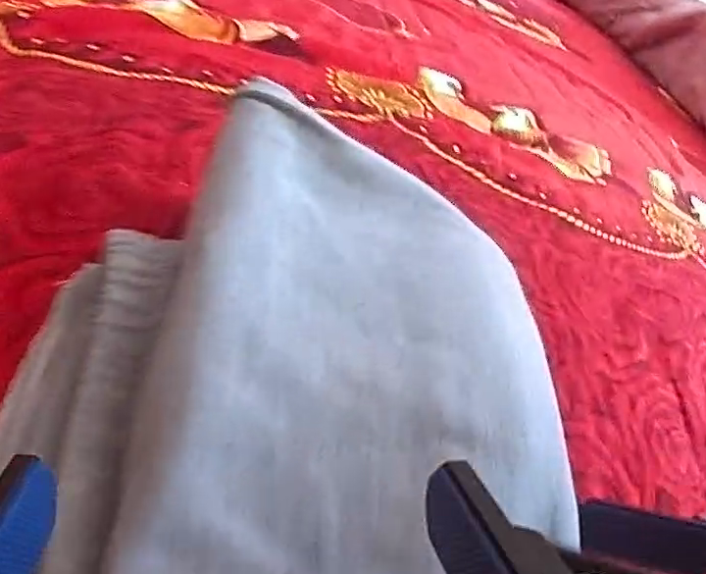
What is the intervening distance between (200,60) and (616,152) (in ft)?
1.41

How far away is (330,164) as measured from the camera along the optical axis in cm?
19.8

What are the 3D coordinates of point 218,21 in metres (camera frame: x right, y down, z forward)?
(-0.092, -0.195, 0.402)

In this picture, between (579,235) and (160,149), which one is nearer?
(160,149)

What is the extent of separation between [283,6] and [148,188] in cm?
35.3

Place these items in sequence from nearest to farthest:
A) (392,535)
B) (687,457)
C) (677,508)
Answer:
(392,535) < (677,508) < (687,457)

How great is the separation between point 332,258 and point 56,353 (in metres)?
0.09

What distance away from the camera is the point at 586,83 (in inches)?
30.60

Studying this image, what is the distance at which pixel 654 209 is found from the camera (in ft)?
1.63

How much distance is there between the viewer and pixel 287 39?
0.42 metres

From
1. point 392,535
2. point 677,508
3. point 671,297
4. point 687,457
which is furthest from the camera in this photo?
point 671,297

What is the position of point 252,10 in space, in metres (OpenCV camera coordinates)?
(-0.077, -0.236, 0.469)

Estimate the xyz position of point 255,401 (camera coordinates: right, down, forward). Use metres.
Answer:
(-0.023, 0.027, 0.139)

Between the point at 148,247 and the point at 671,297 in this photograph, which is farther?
the point at 671,297

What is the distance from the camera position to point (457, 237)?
0.20 meters

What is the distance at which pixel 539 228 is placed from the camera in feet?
1.17

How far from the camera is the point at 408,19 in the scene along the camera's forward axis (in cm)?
66.9

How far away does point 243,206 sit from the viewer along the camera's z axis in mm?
169

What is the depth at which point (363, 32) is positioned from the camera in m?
0.53

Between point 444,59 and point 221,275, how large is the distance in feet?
1.61

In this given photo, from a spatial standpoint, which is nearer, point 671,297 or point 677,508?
point 677,508

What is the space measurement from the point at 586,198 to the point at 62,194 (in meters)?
0.37
